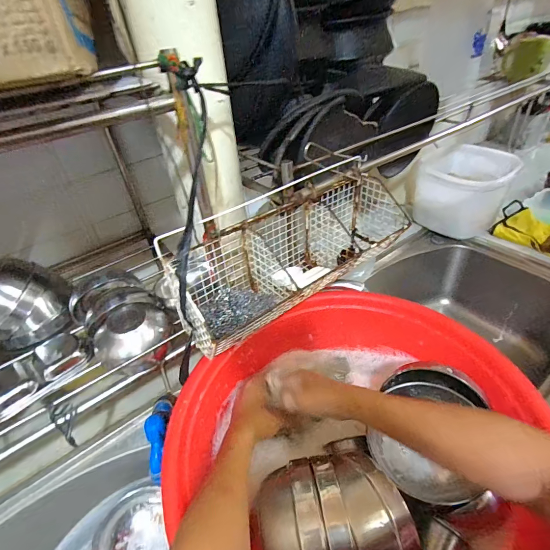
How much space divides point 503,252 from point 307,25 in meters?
0.73

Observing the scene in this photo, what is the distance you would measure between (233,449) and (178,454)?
0.07 meters

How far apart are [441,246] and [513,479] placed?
2.523 ft

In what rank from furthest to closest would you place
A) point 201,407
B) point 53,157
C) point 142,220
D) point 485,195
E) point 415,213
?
1. point 415,213
2. point 485,195
3. point 142,220
4. point 53,157
5. point 201,407

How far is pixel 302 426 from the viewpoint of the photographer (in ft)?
1.63

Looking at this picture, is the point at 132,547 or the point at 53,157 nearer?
the point at 132,547

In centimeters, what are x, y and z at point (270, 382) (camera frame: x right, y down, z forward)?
(-0.7, 16.0, 49.3)

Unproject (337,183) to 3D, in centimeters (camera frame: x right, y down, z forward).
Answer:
(10.1, -14.9, 54.2)

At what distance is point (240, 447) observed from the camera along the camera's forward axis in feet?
1.25

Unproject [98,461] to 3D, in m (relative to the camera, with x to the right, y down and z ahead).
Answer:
(-0.294, 0.310, 0.553)

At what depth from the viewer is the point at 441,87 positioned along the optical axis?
3.386 ft

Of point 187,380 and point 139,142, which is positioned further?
point 139,142

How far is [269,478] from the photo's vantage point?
37.6 cm

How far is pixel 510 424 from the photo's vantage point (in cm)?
29.1

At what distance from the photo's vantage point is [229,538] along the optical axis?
28.6 centimetres

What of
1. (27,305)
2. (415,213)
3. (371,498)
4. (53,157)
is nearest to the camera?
(371,498)

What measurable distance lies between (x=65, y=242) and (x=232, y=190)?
43.6 centimetres

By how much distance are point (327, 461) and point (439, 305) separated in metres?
0.80

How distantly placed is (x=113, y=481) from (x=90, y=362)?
44.4 centimetres

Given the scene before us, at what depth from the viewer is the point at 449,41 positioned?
96.8 cm

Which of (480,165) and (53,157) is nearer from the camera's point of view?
(53,157)

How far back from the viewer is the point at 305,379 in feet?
1.50

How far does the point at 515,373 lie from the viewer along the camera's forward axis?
0.42 metres
